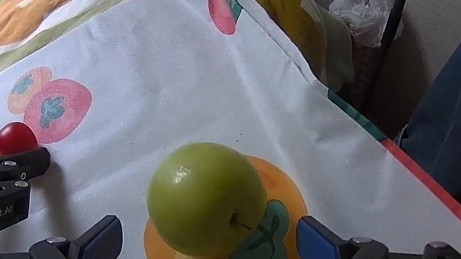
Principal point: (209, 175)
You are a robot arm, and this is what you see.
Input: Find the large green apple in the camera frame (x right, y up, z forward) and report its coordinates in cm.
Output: [0.0, -2.1, 13.0]
